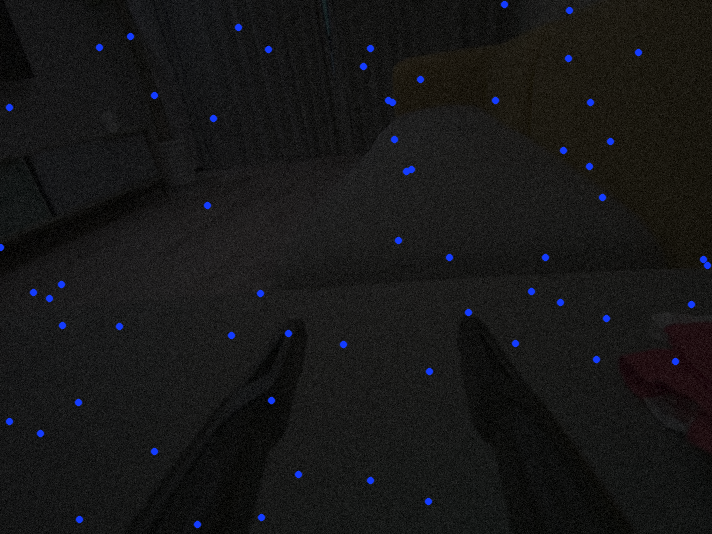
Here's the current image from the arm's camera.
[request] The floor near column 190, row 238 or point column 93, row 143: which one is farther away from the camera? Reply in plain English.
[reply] It would be point column 93, row 143.
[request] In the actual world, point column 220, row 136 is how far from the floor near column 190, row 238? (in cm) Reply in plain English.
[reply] About 214 centimetres apart.
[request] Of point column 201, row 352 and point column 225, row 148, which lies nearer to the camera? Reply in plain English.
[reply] point column 201, row 352
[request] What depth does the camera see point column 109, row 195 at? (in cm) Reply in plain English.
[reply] I'd say 239 centimetres.
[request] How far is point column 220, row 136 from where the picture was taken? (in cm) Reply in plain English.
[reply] It's roughly 371 centimetres from the lens.
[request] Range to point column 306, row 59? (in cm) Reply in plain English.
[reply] That's 334 centimetres.
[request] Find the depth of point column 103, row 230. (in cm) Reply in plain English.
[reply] I'd say 231 centimetres.
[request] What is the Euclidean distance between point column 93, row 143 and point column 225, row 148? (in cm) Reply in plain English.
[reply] I'd say 152 centimetres.
